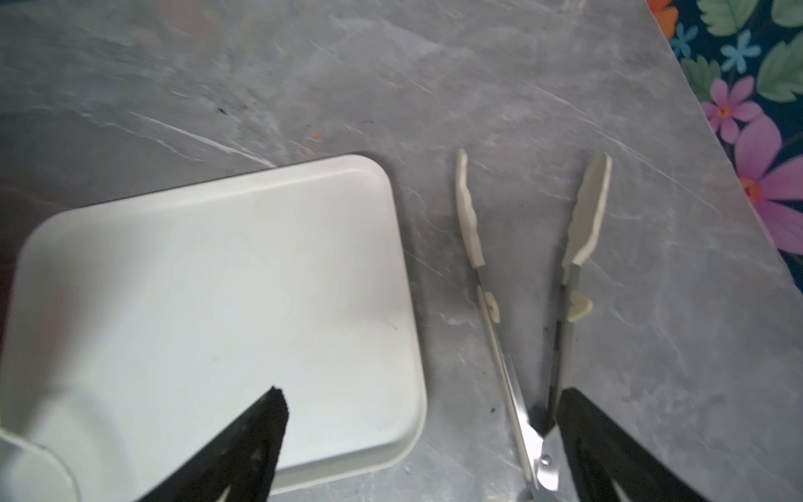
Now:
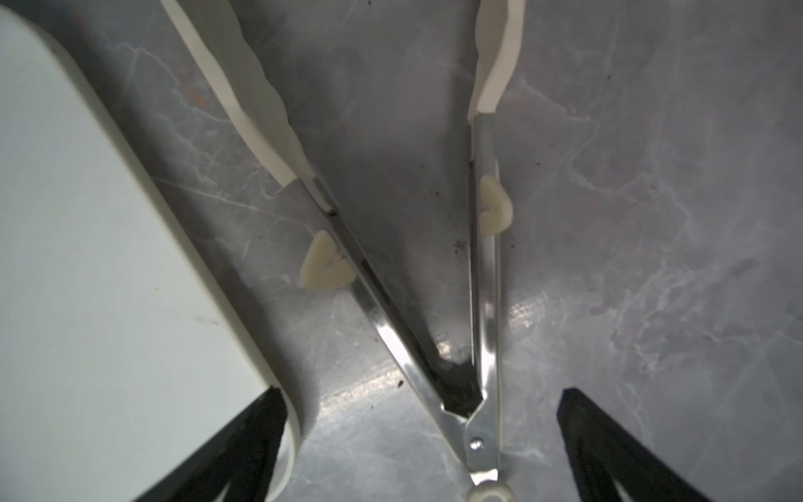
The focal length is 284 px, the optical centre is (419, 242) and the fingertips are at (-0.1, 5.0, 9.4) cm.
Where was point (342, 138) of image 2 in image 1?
[495, 257]
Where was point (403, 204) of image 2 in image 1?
[519, 297]
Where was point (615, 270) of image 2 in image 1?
[637, 375]
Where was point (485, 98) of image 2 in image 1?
[577, 259]
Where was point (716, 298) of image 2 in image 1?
[704, 416]
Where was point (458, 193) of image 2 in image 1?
[549, 300]
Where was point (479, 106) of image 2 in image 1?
[573, 261]
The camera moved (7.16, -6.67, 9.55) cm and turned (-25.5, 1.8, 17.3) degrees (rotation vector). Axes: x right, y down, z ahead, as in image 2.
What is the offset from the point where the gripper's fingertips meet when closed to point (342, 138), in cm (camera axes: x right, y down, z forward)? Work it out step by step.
Same point in image 1: (495, 257)
Lens distortion: small
With the camera's turn undone = (495, 257) rotated by (25.5, -1.8, -17.3) degrees = (473, 102)
Shift in x = 473 - 342 = 131 px
Pixels from centre = 473 - 419 = 54 px
Depth = (focal length * move right - pixels from centre * move ahead) / shift = (284 * 7.16 - 54 * 9.55) / 131 = (2033.44 - 515.7) / 131 = 1517.74 / 131 = 11.6 cm
Right of the camera ≈ -3.2 cm
Down from the camera ≈ -4.0 cm
Offset = (right, down, depth) - fingertips = (-3.2, -4.0, 11.6) - (-0.1, 5.0, 9.4) = (-3.1, -9.0, 2.2) cm
Between the fingers? no
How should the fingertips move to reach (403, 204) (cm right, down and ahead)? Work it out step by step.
Same point in image 1: (519, 297)
Lens distortion: small
With the camera's turn undone = (519, 297) rotated by (25.5, -1.8, -17.3) degrees = (505, 138)
Shift in x = 505 - 403 = 102 px
Pixels from centre = 505 - 419 = 86 px
Depth = (focal length * move right - pixels from centre * move ahead) / shift = (284 * 7.16 - 86 * 9.55) / 102 = (2033.44 - 821.3) / 102 = 1212.14 / 102 = 11.9 cm
Right of the camera = (x - centre x) * depth / focal length = (403 - 419) * 11.9 / 284 = -0.7 cm
Down from the camera = (y - centre y) * depth / focal length = (204 - 242) * 11.9 / 284 = -1.6 cm
Offset = (right, down, depth) - fingertips = (-0.7, -1.6, 11.9) - (-0.1, 5.0, 9.4) = (-0.6, -6.6, 2.5) cm
Between the fingers? no
